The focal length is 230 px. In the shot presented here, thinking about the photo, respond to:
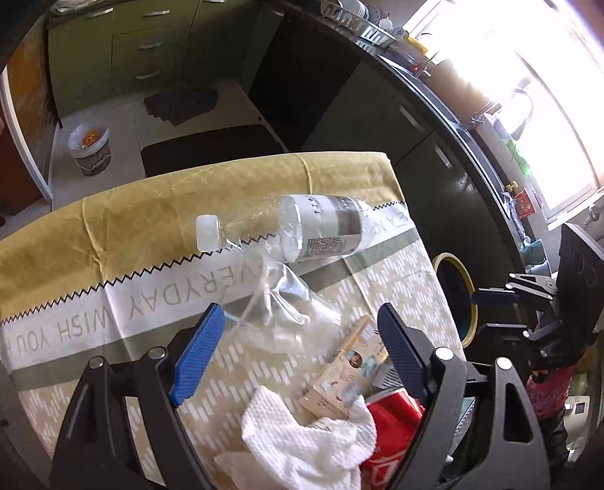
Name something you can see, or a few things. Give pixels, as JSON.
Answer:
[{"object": "empty clear plastic bottle", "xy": [302, 230]}, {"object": "clear plastic bag", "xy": [287, 313]}, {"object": "lined white bucket", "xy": [91, 147]}]

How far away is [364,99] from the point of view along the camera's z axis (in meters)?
0.754

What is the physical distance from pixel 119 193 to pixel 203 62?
5.087 feet

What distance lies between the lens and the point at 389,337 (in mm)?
98

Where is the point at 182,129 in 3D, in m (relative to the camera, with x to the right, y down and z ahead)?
(-0.677, -0.683, 1.095)

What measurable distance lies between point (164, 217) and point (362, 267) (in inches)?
8.96

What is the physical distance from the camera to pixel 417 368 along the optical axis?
69mm

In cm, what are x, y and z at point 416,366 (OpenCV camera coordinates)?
(4.3, 4.5, 7.0)

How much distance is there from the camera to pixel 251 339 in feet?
0.627

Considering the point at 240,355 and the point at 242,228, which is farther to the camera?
the point at 242,228

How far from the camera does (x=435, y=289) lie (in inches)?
13.10

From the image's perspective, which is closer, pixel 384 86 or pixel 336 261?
pixel 336 261

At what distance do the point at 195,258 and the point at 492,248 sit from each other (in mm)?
852

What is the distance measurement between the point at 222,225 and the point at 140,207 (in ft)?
0.277

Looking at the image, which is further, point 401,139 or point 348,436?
point 401,139

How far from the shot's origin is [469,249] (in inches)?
26.36

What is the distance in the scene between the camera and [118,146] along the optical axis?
88.1 cm

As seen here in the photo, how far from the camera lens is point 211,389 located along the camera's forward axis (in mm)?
159
